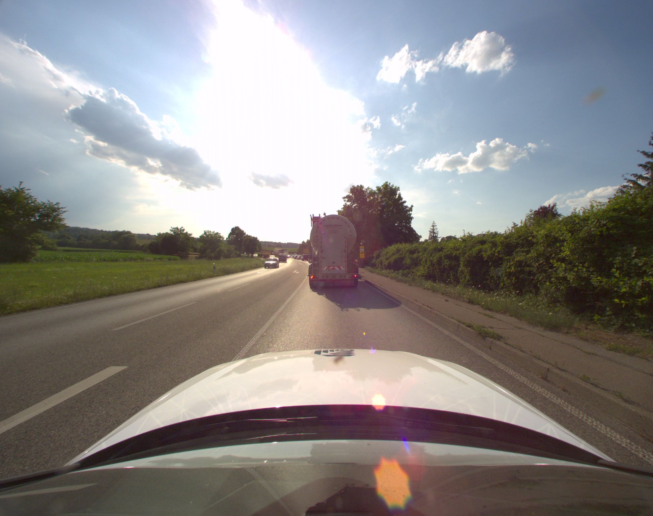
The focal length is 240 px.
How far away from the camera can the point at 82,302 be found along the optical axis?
8.64m

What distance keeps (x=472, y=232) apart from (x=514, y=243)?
3.91 metres

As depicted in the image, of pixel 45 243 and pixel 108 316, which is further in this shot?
pixel 45 243

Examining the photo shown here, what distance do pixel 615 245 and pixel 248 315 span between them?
8139 millimetres

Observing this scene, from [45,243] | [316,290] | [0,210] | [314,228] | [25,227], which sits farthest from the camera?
[45,243]

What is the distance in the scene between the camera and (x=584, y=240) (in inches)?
202

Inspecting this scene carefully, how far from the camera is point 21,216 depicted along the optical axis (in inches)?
1093

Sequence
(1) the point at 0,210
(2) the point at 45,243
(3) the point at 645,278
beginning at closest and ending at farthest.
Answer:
(3) the point at 645,278 < (1) the point at 0,210 < (2) the point at 45,243

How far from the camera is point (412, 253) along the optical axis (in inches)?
665

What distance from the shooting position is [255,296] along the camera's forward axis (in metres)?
9.77

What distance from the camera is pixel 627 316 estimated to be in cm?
431

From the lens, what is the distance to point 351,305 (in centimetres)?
768

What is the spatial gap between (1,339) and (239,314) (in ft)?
14.0

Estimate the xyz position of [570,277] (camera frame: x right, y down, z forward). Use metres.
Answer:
(5.11, 0.45, 5.22)

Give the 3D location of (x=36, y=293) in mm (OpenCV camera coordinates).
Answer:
(-10094, 1266, 8377)

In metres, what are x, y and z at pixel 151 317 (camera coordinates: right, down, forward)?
(-4.65, 1.55, 6.31)

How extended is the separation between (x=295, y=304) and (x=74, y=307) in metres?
6.97

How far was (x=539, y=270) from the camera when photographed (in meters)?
6.28

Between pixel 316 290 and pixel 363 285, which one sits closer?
pixel 316 290

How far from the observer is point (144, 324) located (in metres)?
5.69

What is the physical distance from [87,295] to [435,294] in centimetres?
1294

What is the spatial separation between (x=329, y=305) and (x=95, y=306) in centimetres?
751
